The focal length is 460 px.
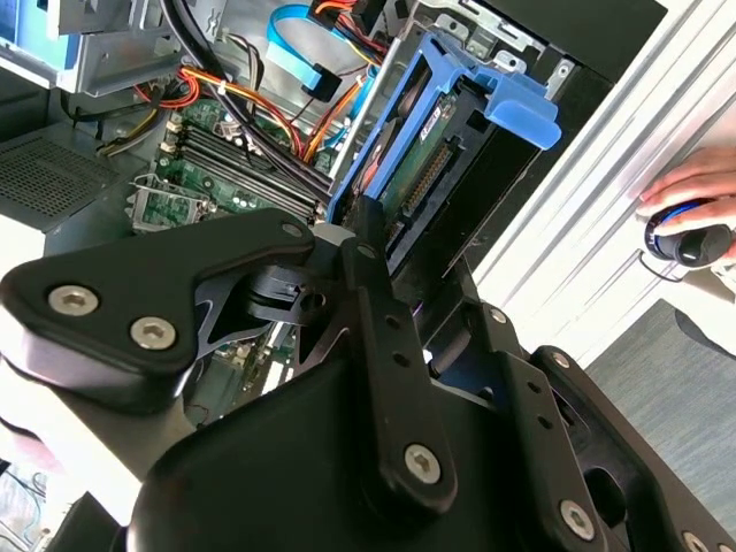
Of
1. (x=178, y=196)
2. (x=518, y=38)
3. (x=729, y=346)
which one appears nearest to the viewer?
(x=518, y=38)

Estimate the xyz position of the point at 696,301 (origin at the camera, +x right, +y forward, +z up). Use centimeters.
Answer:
(47.7, 65.2, -4.1)

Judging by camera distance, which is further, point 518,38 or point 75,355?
point 518,38

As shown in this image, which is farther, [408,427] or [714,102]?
[714,102]

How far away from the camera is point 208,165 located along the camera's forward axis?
41.5cm

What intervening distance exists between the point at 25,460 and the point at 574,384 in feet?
0.369

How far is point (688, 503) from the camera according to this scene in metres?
0.085

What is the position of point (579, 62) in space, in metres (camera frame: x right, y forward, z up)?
(0.102, 0.217, 0.101)

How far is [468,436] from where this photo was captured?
0.082 m

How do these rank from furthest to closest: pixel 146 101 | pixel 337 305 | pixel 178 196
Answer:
1. pixel 178 196
2. pixel 146 101
3. pixel 337 305

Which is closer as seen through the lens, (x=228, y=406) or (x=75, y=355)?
(x=75, y=355)

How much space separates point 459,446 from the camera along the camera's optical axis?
79 millimetres

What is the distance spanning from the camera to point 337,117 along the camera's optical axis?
33.6 cm

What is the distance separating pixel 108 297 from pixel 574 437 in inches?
3.97

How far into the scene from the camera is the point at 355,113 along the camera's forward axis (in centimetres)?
32.8

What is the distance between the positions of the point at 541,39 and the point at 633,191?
0.268 m

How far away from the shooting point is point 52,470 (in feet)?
0.254

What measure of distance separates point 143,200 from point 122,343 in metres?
0.410

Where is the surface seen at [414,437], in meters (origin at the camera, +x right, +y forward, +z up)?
(0.007, 0.068, -0.025)

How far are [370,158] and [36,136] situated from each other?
0.355m

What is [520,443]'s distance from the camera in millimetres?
78

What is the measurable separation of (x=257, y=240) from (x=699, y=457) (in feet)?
7.732

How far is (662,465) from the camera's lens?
3.63 inches
